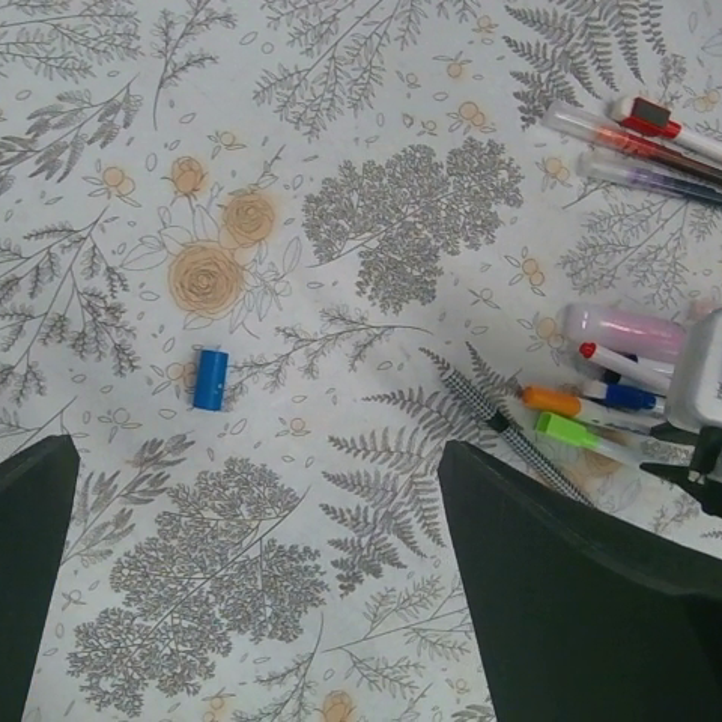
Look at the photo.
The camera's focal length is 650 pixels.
Q: In which lateral direction, left or right, does the blue cap at [211, 376] sit relative to the gripper?
A: Left
Q: If the end effector travels 9 cm straight along where it's pointed, does it stop short of the blue cap at [211, 376]? Write 1 for yes and 0 for no.
A: 1
Q: Work out how far left or right the houndstooth-patterned pen is from the claw.
A: Right: 12 cm
Q: Say the depth of the houndstooth-patterned pen.
A: Approx. 37 cm
